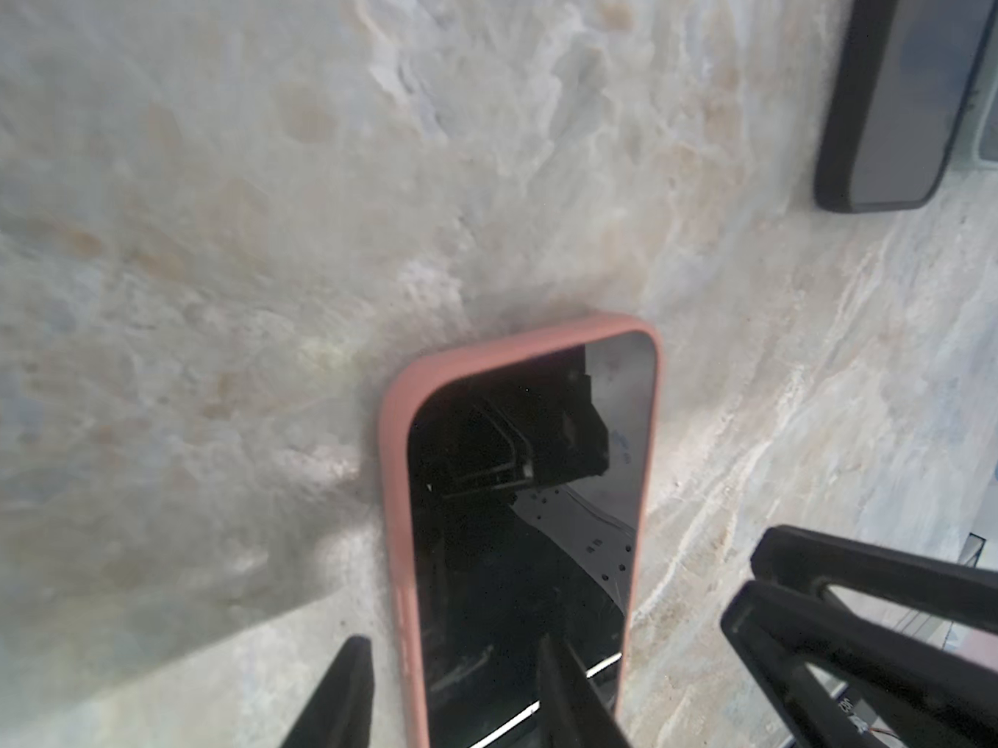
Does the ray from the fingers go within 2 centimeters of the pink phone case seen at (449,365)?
No.
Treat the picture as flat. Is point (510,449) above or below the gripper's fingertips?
Above.
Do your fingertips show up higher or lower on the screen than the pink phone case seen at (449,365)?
Lower.
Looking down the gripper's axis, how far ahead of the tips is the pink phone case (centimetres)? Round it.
About 3 centimeters.
